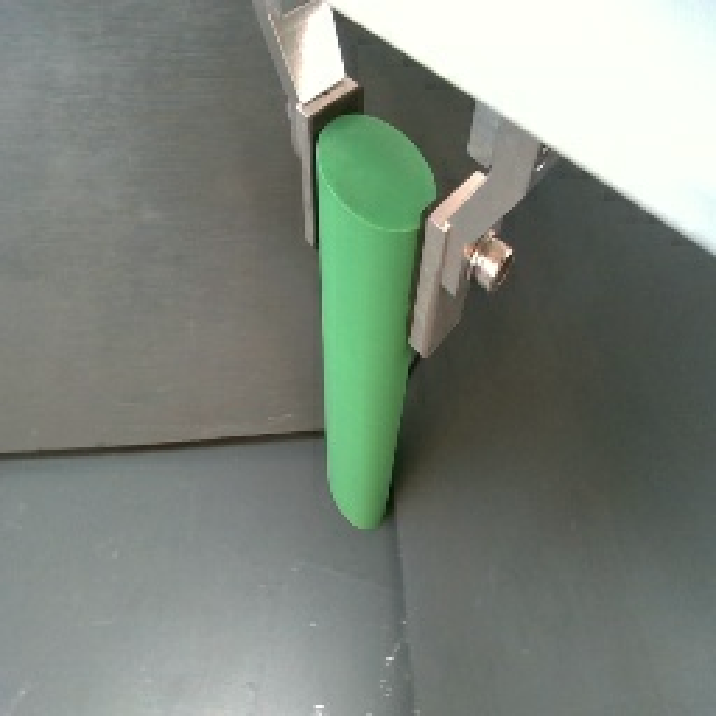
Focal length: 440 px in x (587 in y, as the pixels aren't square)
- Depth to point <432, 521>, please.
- It's roughly 20.4 centimetres from the lens.
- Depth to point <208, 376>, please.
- It's roughly 23.8 centimetres from the lens.
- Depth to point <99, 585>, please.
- It's roughly 21.4 centimetres from the lens.
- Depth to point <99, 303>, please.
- It's roughly 22.9 centimetres from the lens.
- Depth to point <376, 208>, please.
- It's roughly 11.8 centimetres from the lens.
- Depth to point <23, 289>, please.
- It's roughly 22.6 centimetres from the lens.
